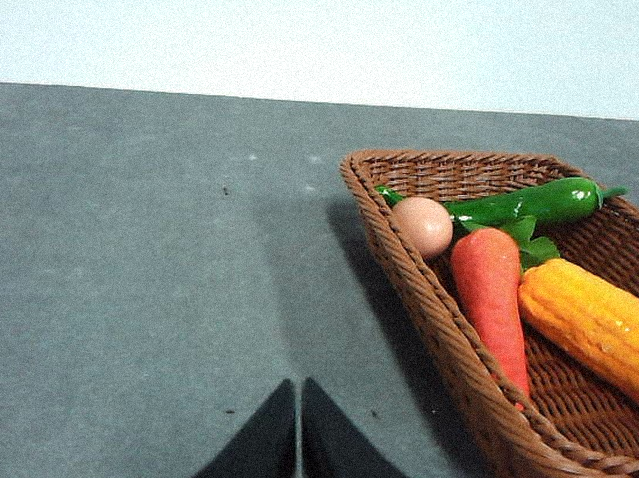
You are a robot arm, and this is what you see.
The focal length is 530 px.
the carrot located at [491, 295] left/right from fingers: 4.3 inches right
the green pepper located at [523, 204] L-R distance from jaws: 6.4 inches right
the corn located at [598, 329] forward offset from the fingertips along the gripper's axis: 5.7 inches
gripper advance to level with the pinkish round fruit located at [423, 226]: 9.3 inches
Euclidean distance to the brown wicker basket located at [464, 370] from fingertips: 4.8 inches
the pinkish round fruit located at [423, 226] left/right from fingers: 3.3 inches right
